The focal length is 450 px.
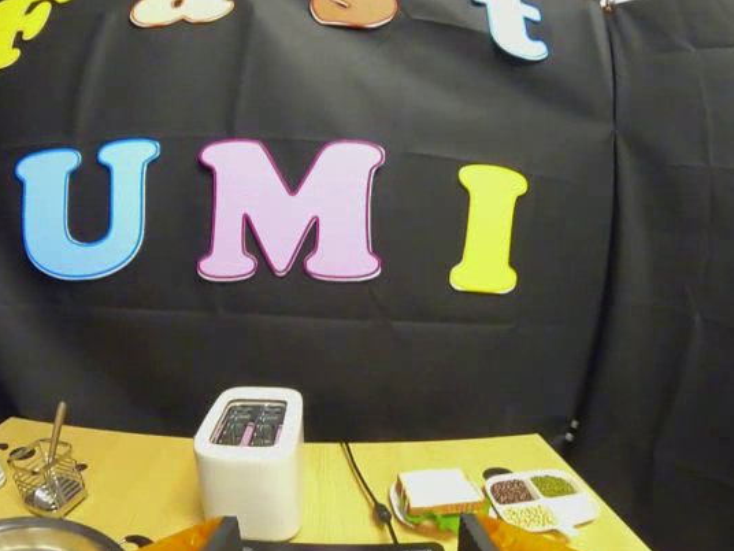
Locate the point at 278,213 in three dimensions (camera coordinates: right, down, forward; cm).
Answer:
(-17.2, -14.2, 85.3)

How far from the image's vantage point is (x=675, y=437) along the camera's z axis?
74.9 cm

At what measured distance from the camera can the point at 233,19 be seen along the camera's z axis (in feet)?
2.627

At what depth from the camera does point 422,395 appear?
3.052 ft

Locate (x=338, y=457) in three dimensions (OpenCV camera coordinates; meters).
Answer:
(-0.048, 0.363, 0.722)

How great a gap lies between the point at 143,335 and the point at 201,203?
0.324m

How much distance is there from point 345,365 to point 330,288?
18.4 cm

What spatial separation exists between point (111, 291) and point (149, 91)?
0.484 meters

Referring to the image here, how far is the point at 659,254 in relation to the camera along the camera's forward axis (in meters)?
0.873

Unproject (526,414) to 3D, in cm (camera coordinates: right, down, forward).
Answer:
(39.6, 37.5, 98.1)

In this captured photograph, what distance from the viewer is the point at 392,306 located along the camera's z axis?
908mm

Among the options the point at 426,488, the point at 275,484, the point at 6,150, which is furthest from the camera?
the point at 6,150

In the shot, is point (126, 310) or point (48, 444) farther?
point (126, 310)

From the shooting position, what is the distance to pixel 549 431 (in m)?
0.997

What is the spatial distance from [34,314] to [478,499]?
92.7 cm

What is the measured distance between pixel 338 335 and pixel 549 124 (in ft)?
2.506

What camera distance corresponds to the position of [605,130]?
3.274 feet

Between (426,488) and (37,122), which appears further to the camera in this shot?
(37,122)

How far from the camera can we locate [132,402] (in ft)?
2.658

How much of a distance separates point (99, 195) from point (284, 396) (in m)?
0.593

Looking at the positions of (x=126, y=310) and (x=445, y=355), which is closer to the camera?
(x=126, y=310)

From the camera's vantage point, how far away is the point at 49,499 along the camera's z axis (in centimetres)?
41.6

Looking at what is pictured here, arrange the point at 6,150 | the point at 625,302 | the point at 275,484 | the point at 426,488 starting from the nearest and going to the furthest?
1. the point at 275,484
2. the point at 426,488
3. the point at 6,150
4. the point at 625,302
